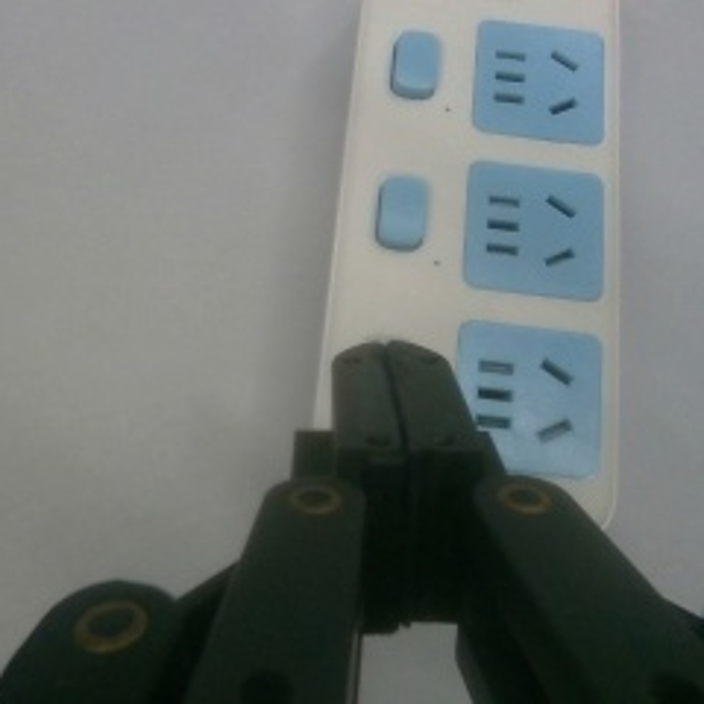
longest dimension the blue switch at (403, 192)
(Unit: millimeters)
19

